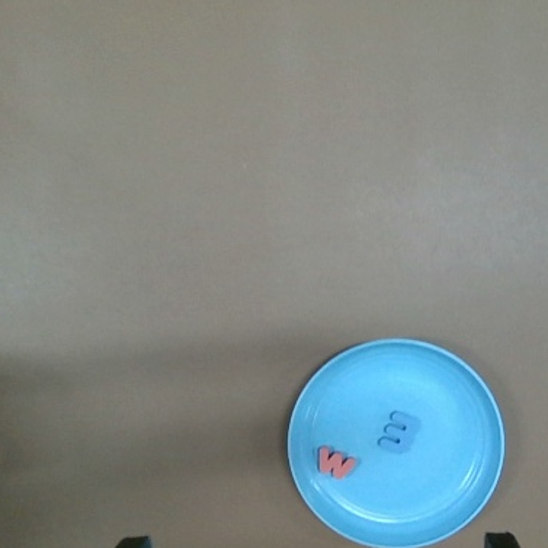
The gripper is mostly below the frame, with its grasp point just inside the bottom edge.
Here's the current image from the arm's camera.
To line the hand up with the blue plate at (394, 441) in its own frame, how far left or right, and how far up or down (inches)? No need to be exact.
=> 2 in to the right, then 3 in down.
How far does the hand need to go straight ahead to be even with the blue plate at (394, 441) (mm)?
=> 358 mm.
